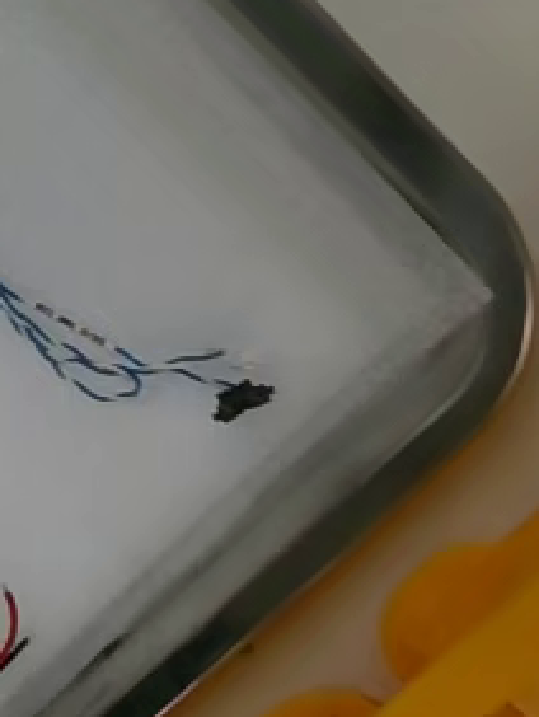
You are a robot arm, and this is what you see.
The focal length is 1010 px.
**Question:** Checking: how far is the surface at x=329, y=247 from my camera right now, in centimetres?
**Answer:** 23.9cm

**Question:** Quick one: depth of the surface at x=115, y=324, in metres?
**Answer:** 0.249m

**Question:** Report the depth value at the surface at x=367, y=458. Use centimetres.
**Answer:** 23.4cm

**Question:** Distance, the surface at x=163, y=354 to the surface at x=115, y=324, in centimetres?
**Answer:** 1.4cm

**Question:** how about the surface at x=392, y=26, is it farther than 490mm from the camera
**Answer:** no

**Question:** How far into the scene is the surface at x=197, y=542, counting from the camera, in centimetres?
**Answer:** 26.0cm

